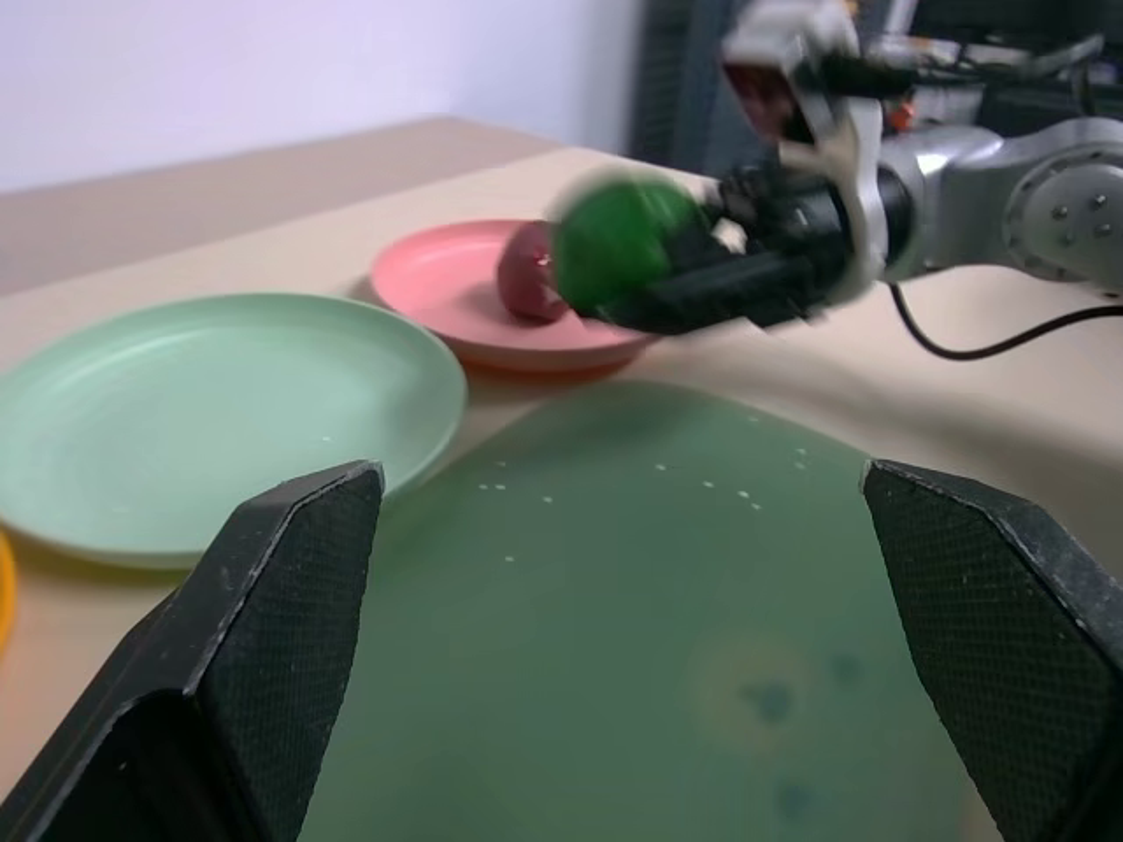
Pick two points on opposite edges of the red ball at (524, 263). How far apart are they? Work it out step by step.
Actual size ≈ 5.7 cm
Opposite edges: (516, 228), (539, 325)
Size in the image = √((539 − 516)² + (325 − 228)²) = 100 px
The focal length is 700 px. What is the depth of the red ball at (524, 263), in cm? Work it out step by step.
Depth = focal length × actual size / size in the image = 700 × 5.7 / 100 = 39.9 cm
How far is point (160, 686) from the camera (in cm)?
5.5
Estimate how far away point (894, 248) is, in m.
0.307
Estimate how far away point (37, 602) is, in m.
0.220
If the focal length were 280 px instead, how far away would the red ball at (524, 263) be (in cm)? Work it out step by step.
Depth = focal length × actual size / size in the image = 280 × 5.7 / 100 = 16.0 cm
